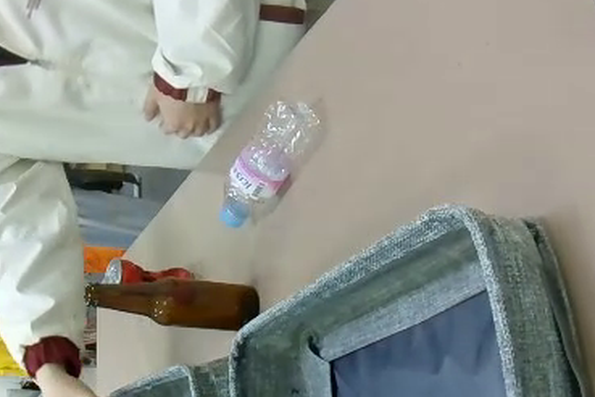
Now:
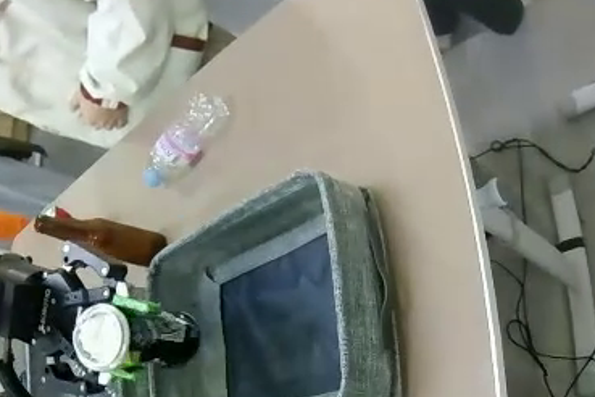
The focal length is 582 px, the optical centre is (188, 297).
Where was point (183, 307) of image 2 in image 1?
[281, 393]
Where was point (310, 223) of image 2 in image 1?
[453, 278]
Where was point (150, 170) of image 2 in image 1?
[228, 206]
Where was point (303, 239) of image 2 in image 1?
[445, 302]
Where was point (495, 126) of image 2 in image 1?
out of view
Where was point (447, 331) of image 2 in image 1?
out of view
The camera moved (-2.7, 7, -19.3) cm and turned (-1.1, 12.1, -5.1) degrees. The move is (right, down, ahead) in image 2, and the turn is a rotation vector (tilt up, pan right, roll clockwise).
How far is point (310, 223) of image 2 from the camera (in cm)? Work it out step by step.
In image 1: (453, 278)
Lens distortion: too large to triangulate
Estimated depth ≈ 60.0 cm
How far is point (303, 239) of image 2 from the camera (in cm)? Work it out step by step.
In image 1: (445, 302)
Lens distortion: too large to triangulate
Estimated depth ≈ 60.8 cm
